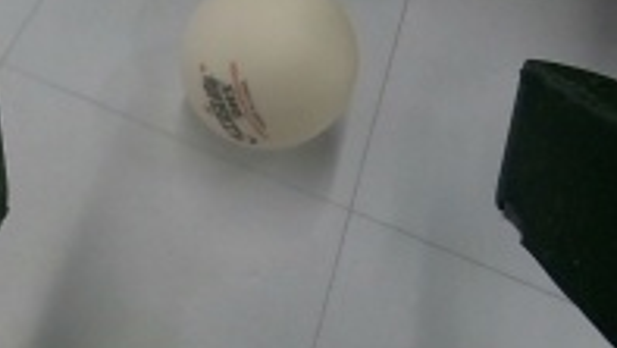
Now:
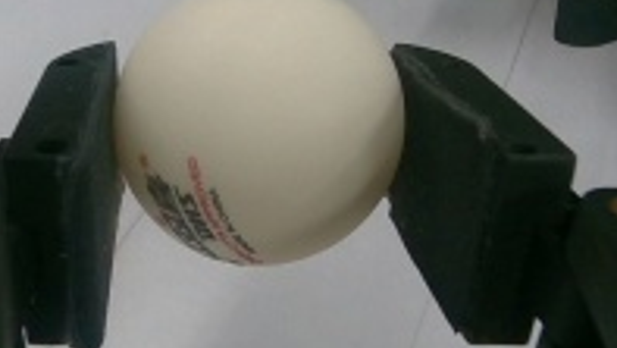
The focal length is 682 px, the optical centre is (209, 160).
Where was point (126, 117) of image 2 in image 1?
moved
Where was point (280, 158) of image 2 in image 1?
moved
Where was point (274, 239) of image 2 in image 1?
moved
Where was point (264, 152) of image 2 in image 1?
moved
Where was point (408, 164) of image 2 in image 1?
on the gripper
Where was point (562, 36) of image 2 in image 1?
out of view
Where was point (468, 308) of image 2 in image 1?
on the gripper
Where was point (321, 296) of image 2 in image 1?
out of view
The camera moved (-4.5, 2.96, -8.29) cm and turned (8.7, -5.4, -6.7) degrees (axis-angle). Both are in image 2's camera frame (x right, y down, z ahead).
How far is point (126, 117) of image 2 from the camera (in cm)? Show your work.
In image 1: it moved, so can't triangulate
Estimated depth: about 8.2 cm
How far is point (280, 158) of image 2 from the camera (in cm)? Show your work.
In image 1: it moved, so can't triangulate
Estimated depth: about 7.3 cm
